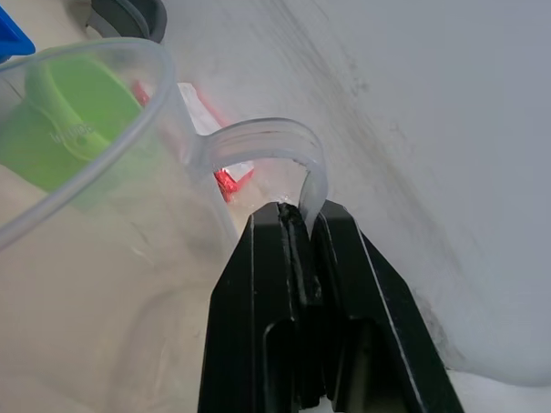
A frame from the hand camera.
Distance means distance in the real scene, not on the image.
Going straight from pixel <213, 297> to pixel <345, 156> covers 68 cm.
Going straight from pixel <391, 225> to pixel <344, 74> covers 32 cm.
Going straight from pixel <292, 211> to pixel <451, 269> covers 80 cm.
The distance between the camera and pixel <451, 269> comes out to 78 cm.
